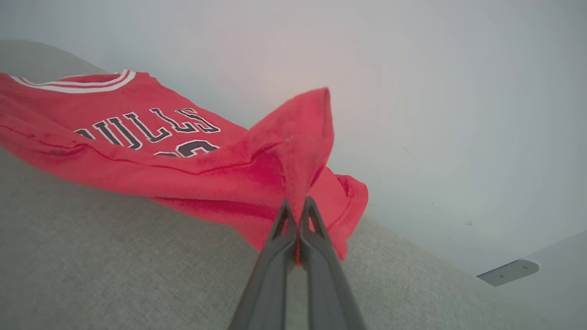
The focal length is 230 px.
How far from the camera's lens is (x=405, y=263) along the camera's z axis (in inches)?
9.94

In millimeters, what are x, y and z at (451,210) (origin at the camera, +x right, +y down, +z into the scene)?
(280, 84, 394)

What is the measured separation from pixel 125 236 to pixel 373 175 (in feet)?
1.179

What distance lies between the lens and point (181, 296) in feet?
0.562

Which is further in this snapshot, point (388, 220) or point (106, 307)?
point (388, 220)

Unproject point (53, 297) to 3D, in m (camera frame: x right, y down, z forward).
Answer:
(-0.171, 0.097, 0.151)

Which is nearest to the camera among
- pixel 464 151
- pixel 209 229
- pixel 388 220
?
pixel 209 229

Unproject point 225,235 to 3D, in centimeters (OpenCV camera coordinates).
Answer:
(-6.4, 6.9, 21.5)

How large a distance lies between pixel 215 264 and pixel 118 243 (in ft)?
0.272

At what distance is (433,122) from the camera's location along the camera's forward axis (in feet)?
1.023

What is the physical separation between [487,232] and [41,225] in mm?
609

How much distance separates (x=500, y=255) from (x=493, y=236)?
5.9cm

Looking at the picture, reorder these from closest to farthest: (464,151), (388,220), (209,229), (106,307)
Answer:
(106,307) < (209,229) < (464,151) < (388,220)

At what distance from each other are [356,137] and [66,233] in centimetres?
36.3

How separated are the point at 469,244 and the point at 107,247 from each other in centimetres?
56.2

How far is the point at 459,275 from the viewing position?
266 millimetres

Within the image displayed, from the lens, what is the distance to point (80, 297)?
15.5 cm

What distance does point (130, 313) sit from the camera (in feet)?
0.513

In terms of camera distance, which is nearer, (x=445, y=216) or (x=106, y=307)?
(x=106, y=307)

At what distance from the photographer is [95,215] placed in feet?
0.647

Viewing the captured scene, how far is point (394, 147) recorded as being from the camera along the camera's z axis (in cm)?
35.6

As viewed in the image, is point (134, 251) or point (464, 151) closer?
point (134, 251)

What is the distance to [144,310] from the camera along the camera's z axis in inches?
6.28
